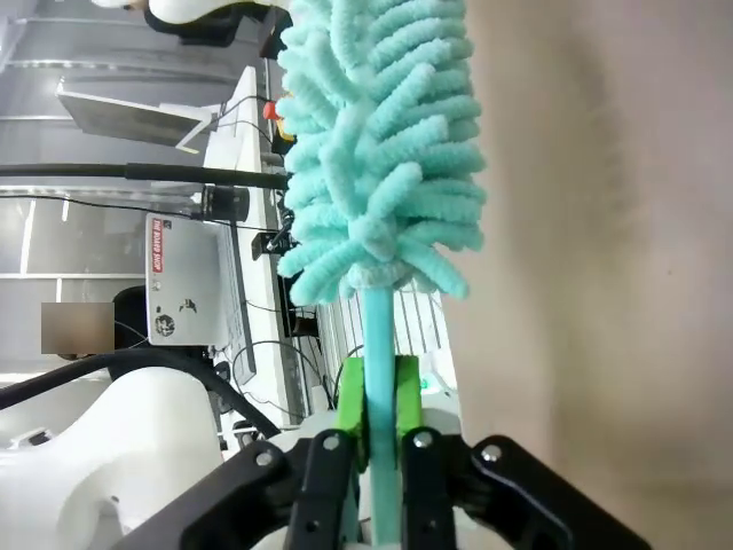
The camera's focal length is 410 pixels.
Given the surface at (135, 250) and the handle, return the one closer to the camera. Don't guess: give NOT_FOUND if it isn't shown. The handle.
The surface at (629, 422) is how far from the camera in inches? 7.6in.
